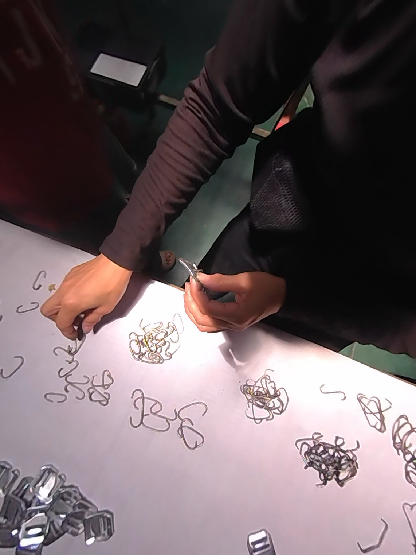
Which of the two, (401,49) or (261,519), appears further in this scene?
(261,519)

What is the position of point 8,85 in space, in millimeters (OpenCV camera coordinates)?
(-227, -219, 272)

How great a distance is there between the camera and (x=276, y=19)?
18.5cm

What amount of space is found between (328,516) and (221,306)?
1.015 feet

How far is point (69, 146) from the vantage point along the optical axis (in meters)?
0.360

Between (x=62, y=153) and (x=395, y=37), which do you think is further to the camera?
(x=62, y=153)

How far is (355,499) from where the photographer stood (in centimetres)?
30.5

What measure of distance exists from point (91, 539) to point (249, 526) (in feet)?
0.646

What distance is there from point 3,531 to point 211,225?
1130mm

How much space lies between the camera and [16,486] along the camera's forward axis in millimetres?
306

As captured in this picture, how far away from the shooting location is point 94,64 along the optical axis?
1.003 metres

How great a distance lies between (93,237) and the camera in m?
0.506

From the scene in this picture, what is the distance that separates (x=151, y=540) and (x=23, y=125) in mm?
549

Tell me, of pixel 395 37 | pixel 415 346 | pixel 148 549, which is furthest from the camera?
pixel 148 549

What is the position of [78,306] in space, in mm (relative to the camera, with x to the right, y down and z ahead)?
(-153, 35, 282)

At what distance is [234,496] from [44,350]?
327 millimetres

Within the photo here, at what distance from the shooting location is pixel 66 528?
0.964 feet

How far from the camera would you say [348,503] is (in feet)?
1.000

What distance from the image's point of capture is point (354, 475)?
309mm

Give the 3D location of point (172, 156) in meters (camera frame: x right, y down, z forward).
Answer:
(-0.041, -0.140, 0.275)

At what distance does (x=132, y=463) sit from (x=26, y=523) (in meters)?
0.136

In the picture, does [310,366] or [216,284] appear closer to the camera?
[216,284]

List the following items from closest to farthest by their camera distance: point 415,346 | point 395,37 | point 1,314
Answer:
point 395,37 → point 415,346 → point 1,314
